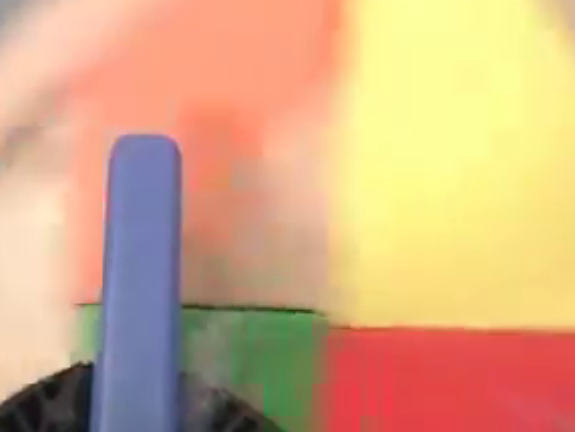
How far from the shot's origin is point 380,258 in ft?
0.443

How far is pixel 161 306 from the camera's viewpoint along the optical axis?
11.1 cm

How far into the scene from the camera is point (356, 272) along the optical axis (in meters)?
0.135

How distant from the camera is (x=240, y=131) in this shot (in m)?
0.130

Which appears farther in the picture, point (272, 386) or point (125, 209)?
point (272, 386)

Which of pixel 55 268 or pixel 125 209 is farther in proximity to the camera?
pixel 55 268

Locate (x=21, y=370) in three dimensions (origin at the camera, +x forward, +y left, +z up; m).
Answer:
(0.140, 0.042, -0.025)

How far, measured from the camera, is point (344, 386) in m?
0.138

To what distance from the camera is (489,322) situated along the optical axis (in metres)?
0.138

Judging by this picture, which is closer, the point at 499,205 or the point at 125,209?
the point at 125,209

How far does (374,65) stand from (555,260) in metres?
0.038

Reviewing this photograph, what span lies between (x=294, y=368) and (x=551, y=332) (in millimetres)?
37

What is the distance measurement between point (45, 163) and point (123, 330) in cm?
3.9

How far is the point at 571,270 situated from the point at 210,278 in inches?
2.03

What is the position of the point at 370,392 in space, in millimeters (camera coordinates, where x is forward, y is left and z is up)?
(138, -12, -26)

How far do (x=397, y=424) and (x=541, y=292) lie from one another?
2.8 cm

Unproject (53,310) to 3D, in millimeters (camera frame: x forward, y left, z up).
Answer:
(140, 37, -15)

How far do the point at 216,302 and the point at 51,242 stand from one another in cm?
2.8

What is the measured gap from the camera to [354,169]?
0.133 metres

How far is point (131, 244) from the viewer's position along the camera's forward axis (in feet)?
0.372

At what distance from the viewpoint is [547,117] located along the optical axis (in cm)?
13.4
